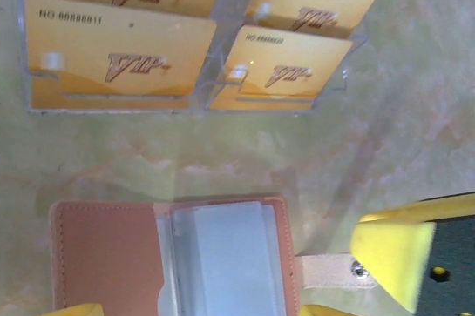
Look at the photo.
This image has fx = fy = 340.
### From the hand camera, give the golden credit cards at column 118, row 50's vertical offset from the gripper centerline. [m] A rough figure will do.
up: 0.05

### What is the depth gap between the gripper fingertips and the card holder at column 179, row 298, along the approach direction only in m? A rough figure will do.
0.07

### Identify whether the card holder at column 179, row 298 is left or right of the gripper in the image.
left

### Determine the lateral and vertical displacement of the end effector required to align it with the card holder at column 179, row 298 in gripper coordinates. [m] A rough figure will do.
left: 0.01, then down: 0.07

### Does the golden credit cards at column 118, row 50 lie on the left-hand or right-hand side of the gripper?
left

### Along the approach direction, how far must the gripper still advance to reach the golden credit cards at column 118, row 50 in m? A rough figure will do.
0.10

